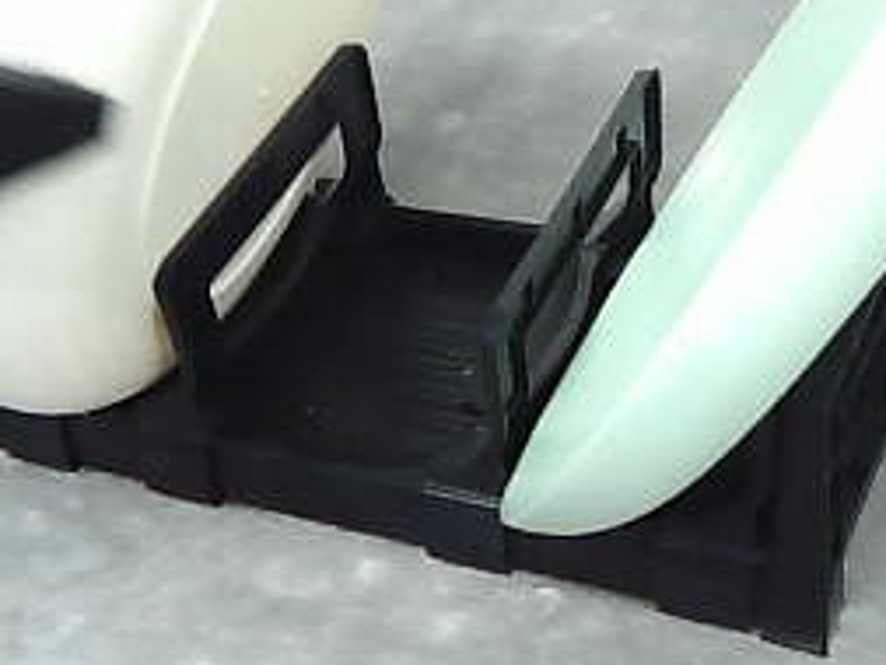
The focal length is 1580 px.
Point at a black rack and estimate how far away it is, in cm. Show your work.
Location: (369, 397)
Opposite edges: (235, 498), (341, 55)
Apparent size = √((341 − 235)² + (498 − 55)²) = 456 px
True size ≈ 12.3 cm
Depth = focal length × true size / apparent size = 1580 × 12.3 / 456 = 42.6 cm
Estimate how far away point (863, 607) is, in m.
0.370
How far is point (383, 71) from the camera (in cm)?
55.8
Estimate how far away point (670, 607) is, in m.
0.378
